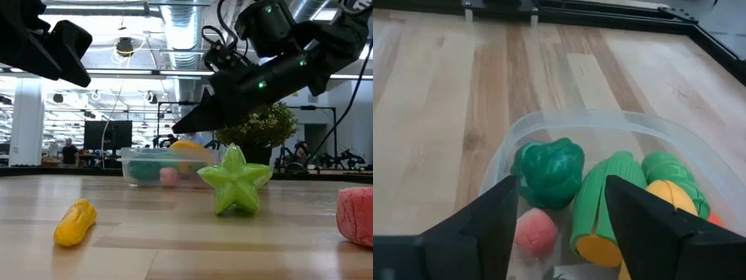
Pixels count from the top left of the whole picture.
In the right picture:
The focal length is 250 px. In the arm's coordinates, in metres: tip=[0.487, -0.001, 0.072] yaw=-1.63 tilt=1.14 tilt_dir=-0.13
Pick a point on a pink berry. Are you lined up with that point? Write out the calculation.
Pink berry: pixel (536, 232)
Where the gripper would land if lowered vertically: (541, 242)
Error right in the picture ~ -0.003 m
Error up in the picture ~ 0.005 m
Picture right, in the arm's axes = (cos(yaw), sin(yaw)) = (cos(-1.63), sin(-1.63)) = (-0.059, -0.998)
Picture up, in the arm's axes = (-sin(yaw), cos(yaw)) = (0.998, -0.059)
Move = error right * picture right + error up * picture up = -0.003 * (-0.059, -0.998) + 0.005 * (0.998, -0.059) = (0.005, 0.003) m
Target = tip + move = (0.487, -0.001) + (0.005, 0.003) = (0.492, 0.002) m
Distance to move = sqrt(0.005**2 + 0.003**2) = 0.006 m
Lined up (within 0.02 m)? 0.006 < 0.02, so yes
